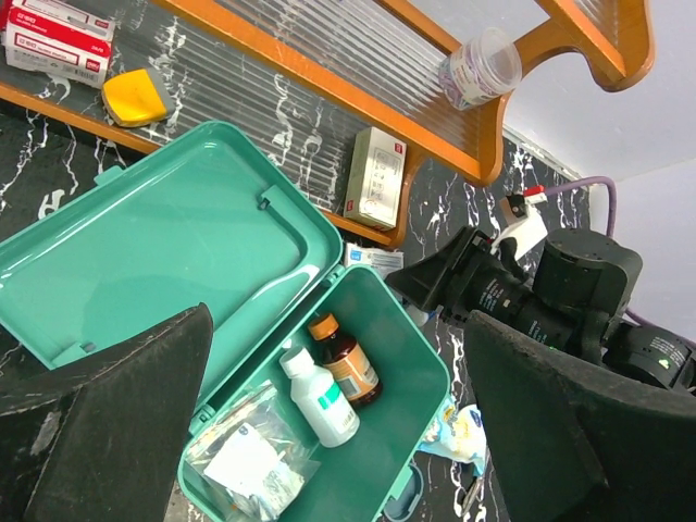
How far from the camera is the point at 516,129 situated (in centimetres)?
77.4

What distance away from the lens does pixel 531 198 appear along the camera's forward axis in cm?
41.5

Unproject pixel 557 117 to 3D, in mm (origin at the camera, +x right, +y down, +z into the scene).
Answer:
(379, -255, 738)

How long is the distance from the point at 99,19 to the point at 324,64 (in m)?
0.207

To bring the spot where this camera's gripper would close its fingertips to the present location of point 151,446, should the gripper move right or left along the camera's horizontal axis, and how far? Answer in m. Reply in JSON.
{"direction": "left", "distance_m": 0.045}

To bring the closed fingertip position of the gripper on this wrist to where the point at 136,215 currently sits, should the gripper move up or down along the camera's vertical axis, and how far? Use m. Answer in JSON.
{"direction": "up", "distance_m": 0.054}

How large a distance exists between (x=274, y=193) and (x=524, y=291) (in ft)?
0.810

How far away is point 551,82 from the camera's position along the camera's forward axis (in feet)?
2.149

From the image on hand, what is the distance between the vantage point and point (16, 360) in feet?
1.035

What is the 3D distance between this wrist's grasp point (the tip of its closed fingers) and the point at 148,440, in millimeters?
69

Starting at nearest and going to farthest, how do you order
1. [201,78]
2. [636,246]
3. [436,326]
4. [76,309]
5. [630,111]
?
[76,309], [201,78], [436,326], [630,111], [636,246]

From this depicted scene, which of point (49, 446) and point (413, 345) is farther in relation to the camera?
point (413, 345)

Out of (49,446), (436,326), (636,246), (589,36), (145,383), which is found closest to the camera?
(49,446)

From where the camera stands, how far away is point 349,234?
0.517m

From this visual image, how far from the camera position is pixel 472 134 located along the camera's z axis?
0.435 m

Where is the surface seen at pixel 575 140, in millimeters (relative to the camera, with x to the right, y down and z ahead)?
(445, -232, 797)

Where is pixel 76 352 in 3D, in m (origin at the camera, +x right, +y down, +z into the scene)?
(-0.165, 0.056, 0.263)

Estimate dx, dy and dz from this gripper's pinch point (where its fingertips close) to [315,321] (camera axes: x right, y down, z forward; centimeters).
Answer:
(-2.3, 4.0, 29.1)

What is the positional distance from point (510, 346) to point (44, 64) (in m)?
0.412

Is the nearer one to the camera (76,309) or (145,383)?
(145,383)

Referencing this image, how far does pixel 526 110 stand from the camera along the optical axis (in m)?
0.725

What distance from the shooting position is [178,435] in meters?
0.121

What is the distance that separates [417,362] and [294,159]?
10.30 inches

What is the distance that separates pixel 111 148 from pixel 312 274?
0.216 m

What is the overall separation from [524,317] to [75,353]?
0.354 metres

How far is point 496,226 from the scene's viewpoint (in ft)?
2.272

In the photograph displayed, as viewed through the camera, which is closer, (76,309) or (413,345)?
(76,309)
